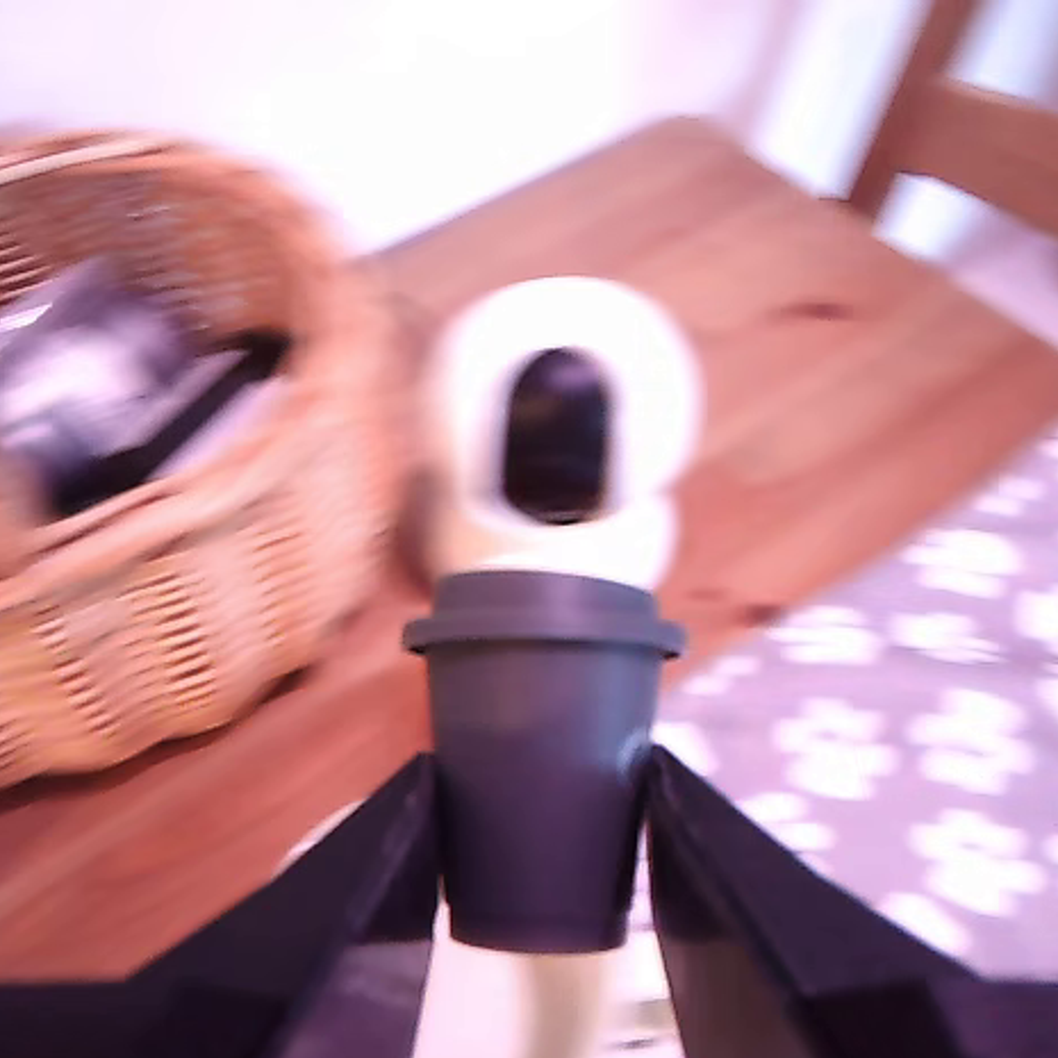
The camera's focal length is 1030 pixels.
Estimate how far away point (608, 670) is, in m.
0.113
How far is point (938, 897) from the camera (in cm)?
30.9
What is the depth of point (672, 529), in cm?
39.9
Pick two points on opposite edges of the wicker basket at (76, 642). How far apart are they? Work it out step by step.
Physical span ≈ 21.7 cm
Edges: (76, 137), (84, 770)
Apparent span = √((84 − 76)² + (770 − 137)²) = 633 px
